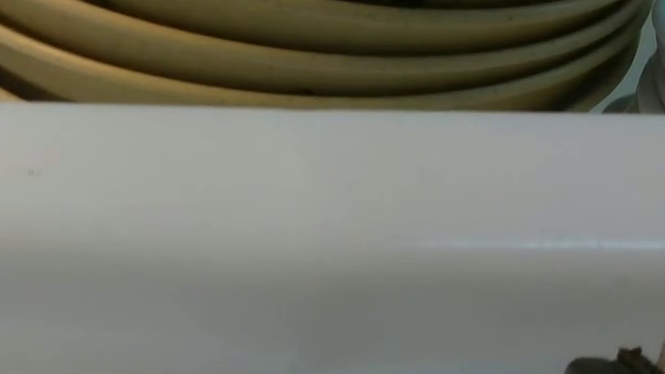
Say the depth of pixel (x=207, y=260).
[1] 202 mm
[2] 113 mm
2
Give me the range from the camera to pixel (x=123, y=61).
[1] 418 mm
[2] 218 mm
2
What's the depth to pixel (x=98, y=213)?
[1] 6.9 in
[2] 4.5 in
2
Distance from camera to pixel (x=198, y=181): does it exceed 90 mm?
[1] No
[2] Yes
2
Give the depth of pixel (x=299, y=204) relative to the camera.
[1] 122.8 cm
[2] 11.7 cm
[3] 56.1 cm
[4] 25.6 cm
2
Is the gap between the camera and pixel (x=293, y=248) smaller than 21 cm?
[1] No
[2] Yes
2
